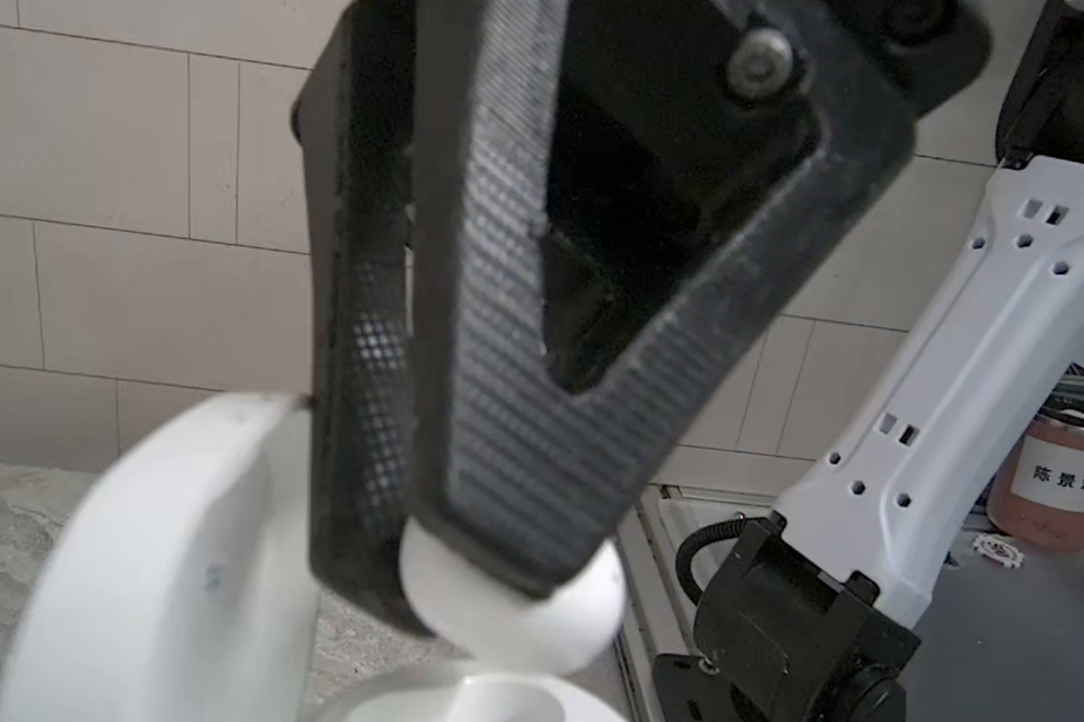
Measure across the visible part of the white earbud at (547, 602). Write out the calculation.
Physical span: about 2.0 cm
Edges: (406, 593), (625, 607)
Apparent span = sqrt((625 - 406)^2 + (607 - 593)^2) = 219 px
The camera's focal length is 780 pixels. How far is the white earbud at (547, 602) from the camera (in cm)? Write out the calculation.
Depth = focal length * physical span / apparent span = 780 * 2.0 / 219 = 7.1 cm
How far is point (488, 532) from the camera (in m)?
0.064
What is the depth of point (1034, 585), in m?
0.645
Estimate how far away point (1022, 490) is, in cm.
69.5
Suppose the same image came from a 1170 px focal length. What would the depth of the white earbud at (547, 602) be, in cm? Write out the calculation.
Depth = focal length * physical span / apparent span = 1170 * 2.0 / 219 = 10.7 cm
